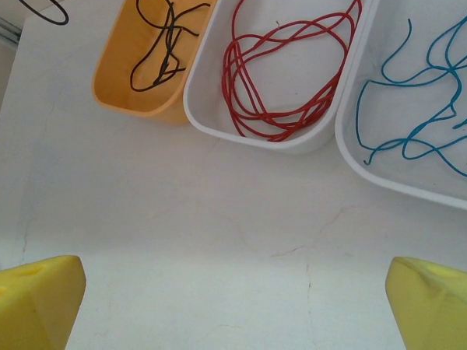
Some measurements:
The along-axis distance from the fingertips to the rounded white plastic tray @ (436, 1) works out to 26.1 cm.
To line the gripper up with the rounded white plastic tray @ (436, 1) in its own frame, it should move 19.2 cm right and 8.0 cm up.
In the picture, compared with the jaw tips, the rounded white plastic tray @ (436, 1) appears higher.
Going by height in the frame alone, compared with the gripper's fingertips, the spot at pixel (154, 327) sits lower.
